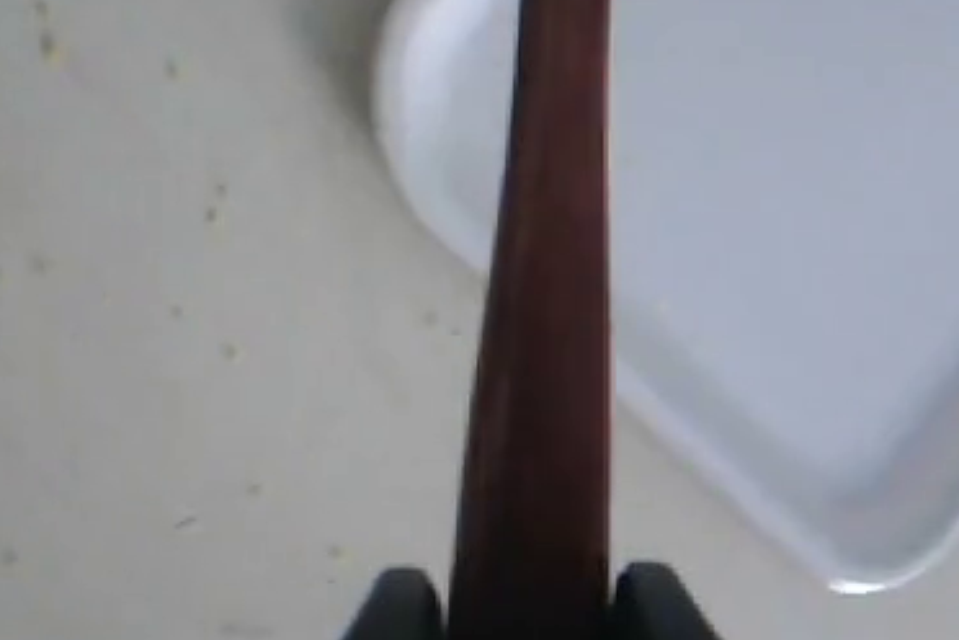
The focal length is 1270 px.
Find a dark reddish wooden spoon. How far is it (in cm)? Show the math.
Location: (529, 550)
Opposite edges: (484, 324), (610, 330)
Apparent size = √((610 − 484)² + (330 − 324)²) = 126 px
Actual size ≈ 1.1 cm
Depth = focal length × actual size ÷ apparent size = 1270 × 1.1 ÷ 126 = 11.1 cm
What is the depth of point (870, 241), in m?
0.302
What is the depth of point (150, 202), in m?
0.228
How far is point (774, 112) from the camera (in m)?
0.280
